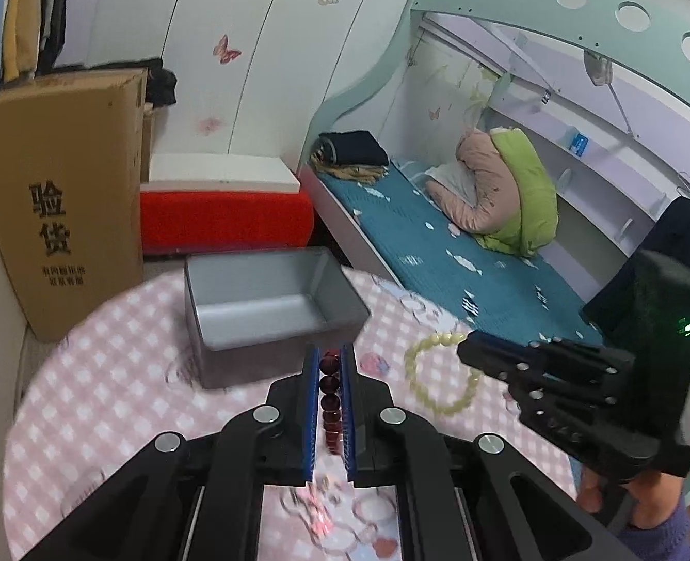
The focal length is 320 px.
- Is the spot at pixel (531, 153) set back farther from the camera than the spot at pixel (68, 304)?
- yes
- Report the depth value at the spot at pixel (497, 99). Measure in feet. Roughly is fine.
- 6 feet
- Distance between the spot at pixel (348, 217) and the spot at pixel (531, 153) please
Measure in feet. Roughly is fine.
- 3 feet
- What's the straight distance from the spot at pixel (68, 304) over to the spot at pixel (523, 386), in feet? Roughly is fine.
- 4 feet
